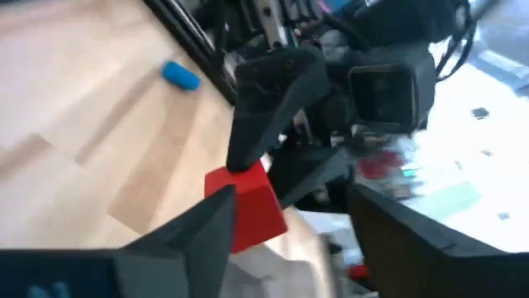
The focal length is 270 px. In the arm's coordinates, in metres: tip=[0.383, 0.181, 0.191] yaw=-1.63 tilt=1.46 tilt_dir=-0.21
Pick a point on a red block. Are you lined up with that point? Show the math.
Red block: at (247, 206)
Where the gripper would land, going straight down: (268, 210)
Gap right in the picture ≈ -0.007 m
Gap up in the picture ≈ 0.000 m
Picture right, in the arm's axes = (cos(yaw), sin(yaw)) = (cos(-1.63), sin(-1.63)) = (-0.059, -0.998)
Picture up, in the arm's axes = (-sin(yaw), cos(yaw)) = (0.998, -0.059)
Move = gap right × picture right + gap up × picture up = -0.007 × (-0.059, -0.998) + 0.000 × (0.998, -0.059) = (0.000, 0.007) m
New position = tip + move = (0.383, 0.181) + (0.000, 0.007) = (0.383, 0.188) m
Distance to move = √(0.000² + 0.007²) = 0.007 m
Lined up (within 0.02 m)? 0.007 < 0.02, so yes
